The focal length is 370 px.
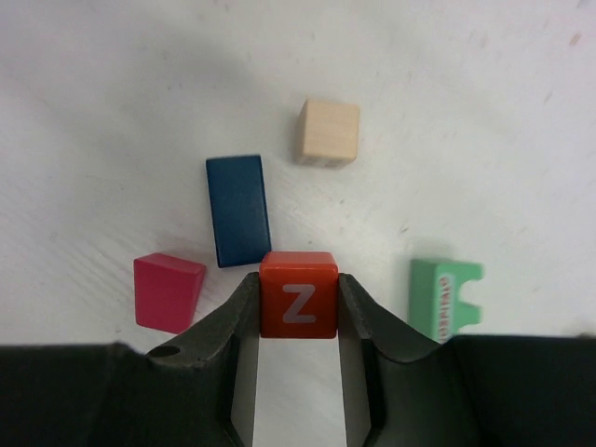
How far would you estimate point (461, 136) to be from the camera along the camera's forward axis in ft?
0.738

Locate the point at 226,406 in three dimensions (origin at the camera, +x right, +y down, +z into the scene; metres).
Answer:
(-0.016, 0.037, 0.076)

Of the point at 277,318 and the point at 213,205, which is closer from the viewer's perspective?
the point at 277,318

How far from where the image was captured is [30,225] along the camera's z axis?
188 millimetres

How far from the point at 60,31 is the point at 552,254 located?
317 mm

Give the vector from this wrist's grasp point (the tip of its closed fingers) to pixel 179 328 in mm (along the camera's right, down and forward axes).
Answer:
(-61, 31, 31)

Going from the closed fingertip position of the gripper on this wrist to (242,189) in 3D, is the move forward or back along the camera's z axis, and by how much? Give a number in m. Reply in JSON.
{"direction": "forward", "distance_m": 0.042}

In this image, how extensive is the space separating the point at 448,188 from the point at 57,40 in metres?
0.232

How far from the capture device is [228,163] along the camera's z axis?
19.0cm

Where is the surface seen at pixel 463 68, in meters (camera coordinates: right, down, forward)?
(0.098, -0.100, 0.225)

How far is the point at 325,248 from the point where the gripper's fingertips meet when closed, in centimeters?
6.4

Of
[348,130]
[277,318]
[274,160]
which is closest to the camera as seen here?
[277,318]

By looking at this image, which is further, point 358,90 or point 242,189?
point 358,90

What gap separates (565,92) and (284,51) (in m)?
0.185

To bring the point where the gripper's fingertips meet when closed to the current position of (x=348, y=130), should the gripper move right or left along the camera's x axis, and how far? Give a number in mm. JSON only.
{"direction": "right", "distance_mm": 23}

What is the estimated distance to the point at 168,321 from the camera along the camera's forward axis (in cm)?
17.9

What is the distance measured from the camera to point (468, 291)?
22.8cm

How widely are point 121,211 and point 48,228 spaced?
0.038m

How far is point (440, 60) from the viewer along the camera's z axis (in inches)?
8.76

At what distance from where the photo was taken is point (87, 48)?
0.626 feet

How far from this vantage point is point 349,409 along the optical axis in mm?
108

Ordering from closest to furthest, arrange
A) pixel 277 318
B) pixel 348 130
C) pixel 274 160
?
pixel 277 318 → pixel 348 130 → pixel 274 160

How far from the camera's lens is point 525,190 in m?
0.232

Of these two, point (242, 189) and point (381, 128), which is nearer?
point (242, 189)

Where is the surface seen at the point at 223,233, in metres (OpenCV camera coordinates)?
(-0.042, 0.002, 0.189)

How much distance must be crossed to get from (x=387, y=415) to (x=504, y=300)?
0.668 ft

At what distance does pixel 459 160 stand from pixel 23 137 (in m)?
0.243
